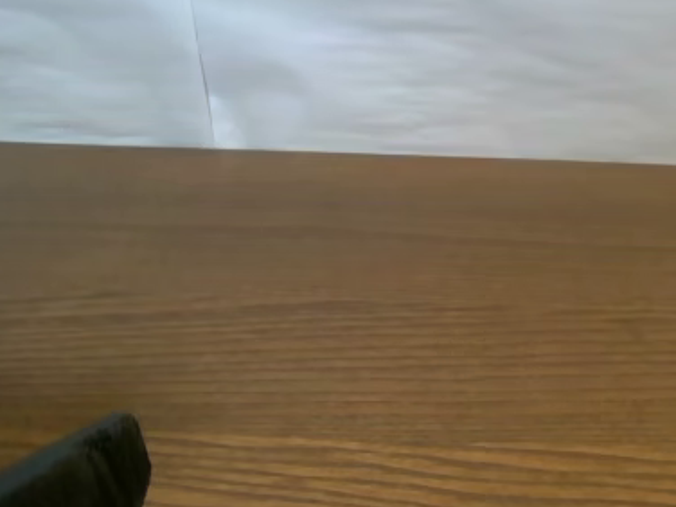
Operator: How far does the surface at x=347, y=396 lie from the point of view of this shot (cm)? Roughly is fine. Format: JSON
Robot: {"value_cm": 34}
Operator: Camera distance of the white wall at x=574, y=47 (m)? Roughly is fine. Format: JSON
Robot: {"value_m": 0.55}
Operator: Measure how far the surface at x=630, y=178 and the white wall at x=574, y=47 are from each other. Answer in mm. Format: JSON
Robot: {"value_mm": 143}
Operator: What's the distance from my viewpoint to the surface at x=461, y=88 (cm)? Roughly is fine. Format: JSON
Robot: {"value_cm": 59}
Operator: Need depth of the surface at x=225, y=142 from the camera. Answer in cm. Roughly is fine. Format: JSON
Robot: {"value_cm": 66}
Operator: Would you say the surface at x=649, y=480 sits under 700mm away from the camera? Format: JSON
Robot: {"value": true}
